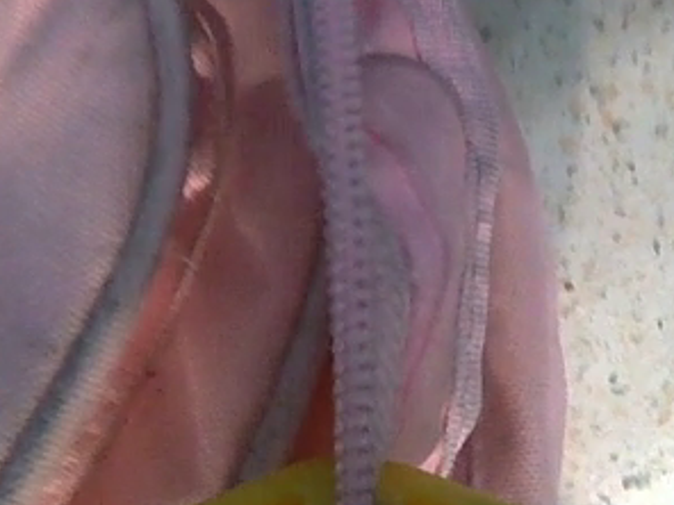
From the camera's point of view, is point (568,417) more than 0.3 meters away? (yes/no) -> no
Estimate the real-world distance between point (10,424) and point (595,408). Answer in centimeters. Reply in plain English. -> The actual distance between point (10,424) and point (595,408) is close to 11.9 centimeters.
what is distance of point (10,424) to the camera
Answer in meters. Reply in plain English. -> Relative to the camera, point (10,424) sits at a depth of 0.157 meters.
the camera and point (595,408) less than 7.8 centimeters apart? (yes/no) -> no
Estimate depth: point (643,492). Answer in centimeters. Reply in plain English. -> Point (643,492) has a depth from the camera of 19.5 centimeters.
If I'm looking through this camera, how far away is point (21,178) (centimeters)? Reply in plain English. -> In this image, the depth of point (21,178) is roughly 15.5 centimeters.
